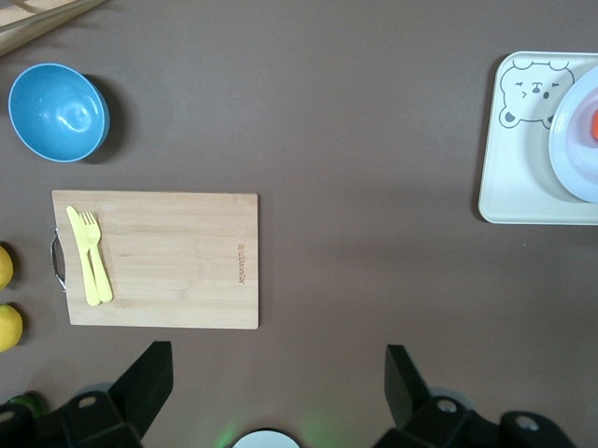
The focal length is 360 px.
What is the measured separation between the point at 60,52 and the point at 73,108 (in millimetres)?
84

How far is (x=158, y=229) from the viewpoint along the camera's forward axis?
0.592m

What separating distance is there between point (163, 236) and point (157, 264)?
51 mm

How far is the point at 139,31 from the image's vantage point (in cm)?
53.5

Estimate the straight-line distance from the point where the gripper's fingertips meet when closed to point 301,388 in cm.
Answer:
56.5

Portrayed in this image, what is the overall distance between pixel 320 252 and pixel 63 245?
431 mm

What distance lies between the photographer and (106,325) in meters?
0.634

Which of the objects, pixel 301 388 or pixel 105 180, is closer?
pixel 105 180

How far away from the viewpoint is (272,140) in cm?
57.4

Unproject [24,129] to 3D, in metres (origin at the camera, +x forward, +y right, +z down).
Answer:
(0.522, -0.403, -0.144)

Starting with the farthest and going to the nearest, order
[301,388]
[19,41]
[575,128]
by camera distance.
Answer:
[301,388] → [575,128] → [19,41]

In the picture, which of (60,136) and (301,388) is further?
(301,388)

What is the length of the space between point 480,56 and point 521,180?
0.209 metres

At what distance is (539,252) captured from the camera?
0.621 metres

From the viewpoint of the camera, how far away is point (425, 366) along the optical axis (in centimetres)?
66.8

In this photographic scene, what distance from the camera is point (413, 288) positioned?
634mm

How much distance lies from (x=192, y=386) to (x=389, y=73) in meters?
0.645

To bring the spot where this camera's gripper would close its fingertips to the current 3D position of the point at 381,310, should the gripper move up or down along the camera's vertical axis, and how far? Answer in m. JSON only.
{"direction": "down", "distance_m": 0.084}

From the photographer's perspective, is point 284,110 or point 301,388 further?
point 301,388

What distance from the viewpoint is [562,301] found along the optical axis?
64.1cm

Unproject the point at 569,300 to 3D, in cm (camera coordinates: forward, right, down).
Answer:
(64.1, 47.8, 12.9)

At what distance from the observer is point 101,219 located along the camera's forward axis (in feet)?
1.928

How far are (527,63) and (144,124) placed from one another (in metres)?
0.601

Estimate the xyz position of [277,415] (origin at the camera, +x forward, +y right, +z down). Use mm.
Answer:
(689, -48, 360)

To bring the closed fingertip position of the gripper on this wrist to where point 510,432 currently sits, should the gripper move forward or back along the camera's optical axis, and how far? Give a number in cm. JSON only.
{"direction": "back", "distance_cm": 7.0}

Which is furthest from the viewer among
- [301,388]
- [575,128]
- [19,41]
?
[301,388]

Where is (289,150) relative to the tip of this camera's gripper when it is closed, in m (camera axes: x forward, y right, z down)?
(0.413, -0.010, -0.186)
